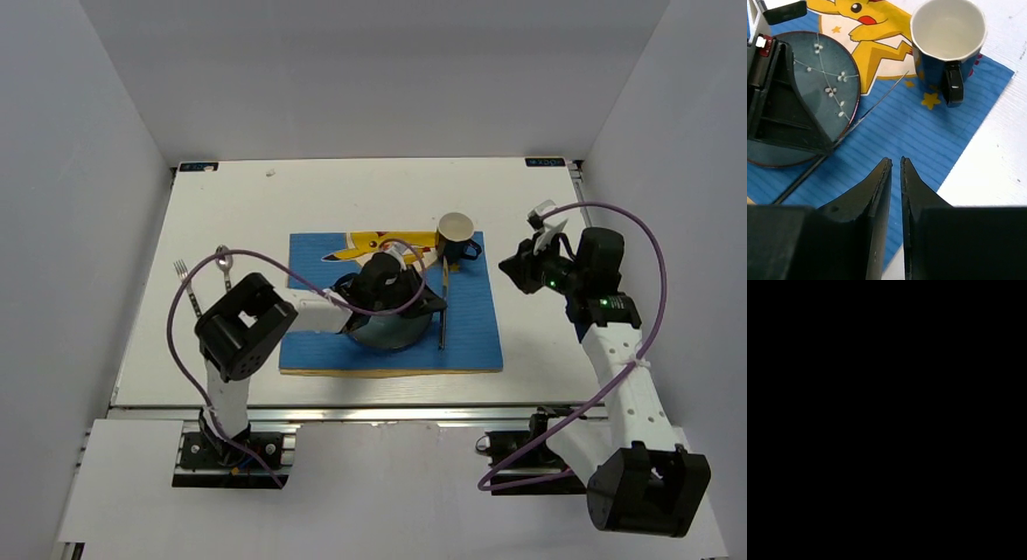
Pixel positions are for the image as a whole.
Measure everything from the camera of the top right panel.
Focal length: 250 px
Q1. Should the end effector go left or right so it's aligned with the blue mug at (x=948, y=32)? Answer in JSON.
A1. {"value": "right"}

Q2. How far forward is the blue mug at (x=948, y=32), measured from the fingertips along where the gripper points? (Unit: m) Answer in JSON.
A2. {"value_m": 0.187}

